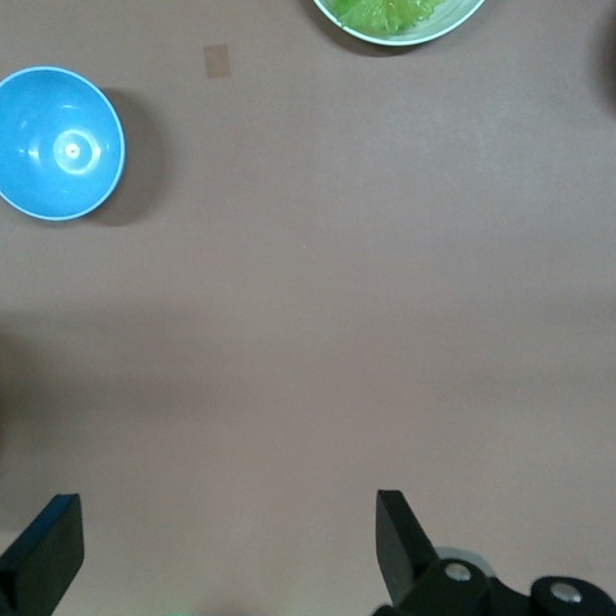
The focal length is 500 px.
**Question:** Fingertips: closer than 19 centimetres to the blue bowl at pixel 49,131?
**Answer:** No

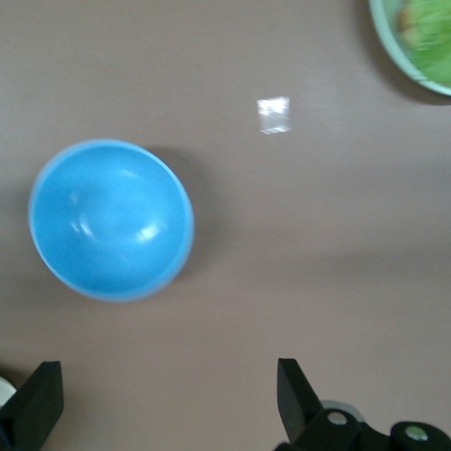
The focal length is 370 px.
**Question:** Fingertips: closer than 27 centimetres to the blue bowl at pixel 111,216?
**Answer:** Yes

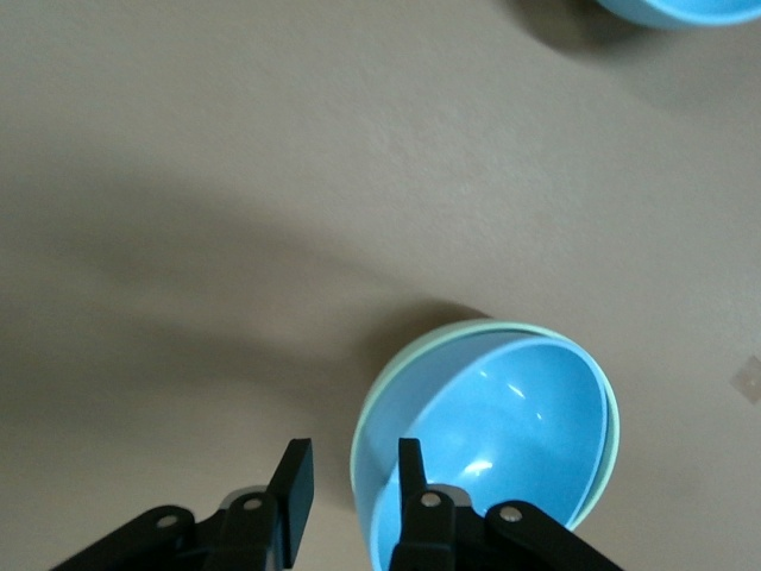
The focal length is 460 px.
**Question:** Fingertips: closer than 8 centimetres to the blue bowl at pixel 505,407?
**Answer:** No

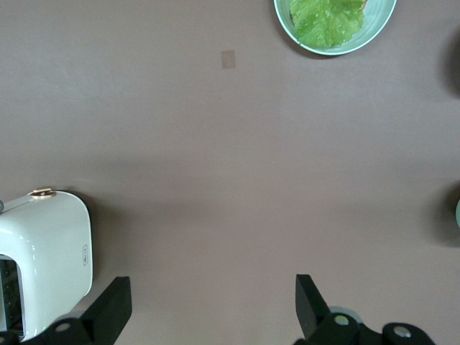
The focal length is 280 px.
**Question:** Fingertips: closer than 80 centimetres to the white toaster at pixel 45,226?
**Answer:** Yes

